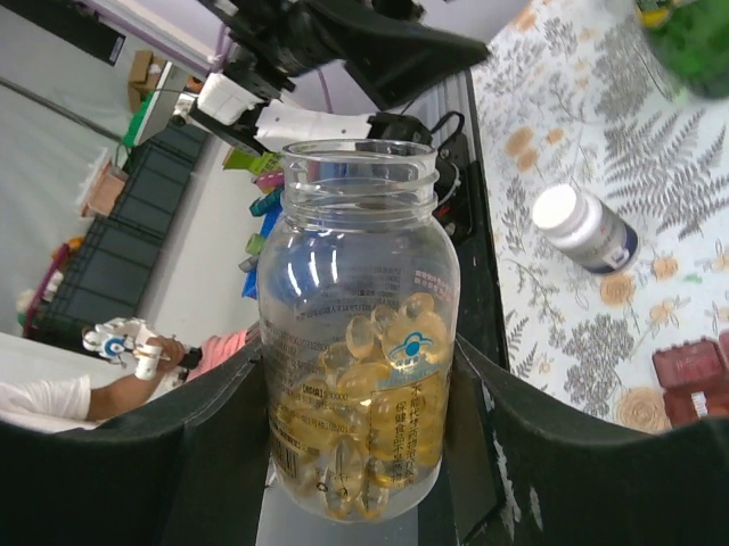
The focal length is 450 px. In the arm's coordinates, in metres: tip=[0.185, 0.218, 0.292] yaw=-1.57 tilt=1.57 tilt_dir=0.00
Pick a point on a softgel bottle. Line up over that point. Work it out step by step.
Softgel bottle: at (358, 267)
Spot straight below the gripper: (701, 485)
Offset right in the picture: about 0.043 m, ignoring height (the point only appears left of the landing spot because of the viewpoint)
Offset up in the picture: about -0.018 m, ignoring height (the point only appears above the landing spot because of the viewpoint)
Picture right, in the arm's axes = (cos(yaw), sin(yaw)) = (cos(-1.57), sin(-1.57)) = (0.001, -1.000)
Picture up, in the arm's axes = (-sin(yaw), cos(yaw)) = (1.000, 0.001)
Move = offset right * picture right + offset up * picture up = 0.043 * (0.001, -1.000) + (-0.018) * (1.000, 0.001) = (-0.018, -0.043) m
New position = tip + move = (0.185, 0.218) + (-0.018, -0.043) = (0.167, 0.175) m
Length of the move = sqrt((-0.018)^2 + (-0.043)^2) = 0.047 m
Lined up to begin with (within 0.02 m)? 0.047 >= 0.02, so no
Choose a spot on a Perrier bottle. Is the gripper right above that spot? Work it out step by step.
Perrier bottle: at (687, 31)
Spot straight below the gripper: (701, 485)
Offset right in the picture: about 0.144 m, ignoring height (the point only appears left of the landing spot because of the viewpoint)
Offset up in the picture: about 0.259 m
Picture right, in the arm's axes = (cos(yaw), sin(yaw)) = (cos(-1.57), sin(-1.57)) = (0.001, -1.000)
Picture up, in the arm's axes = (-sin(yaw), cos(yaw)) = (1.000, 0.001)
Move = offset right * picture right + offset up * picture up = 0.144 * (0.001, -1.000) + 0.259 * (1.000, 0.001) = (0.259, -0.144) m
New position = tip + move = (0.185, 0.218) + (0.259, -0.144) = (0.444, 0.074) m
Length of the move = sqrt(0.259^2 + (-0.144)^2) = 0.296 m
Lined up (within 0.02 m)? 0.296 >= 0.02, so no
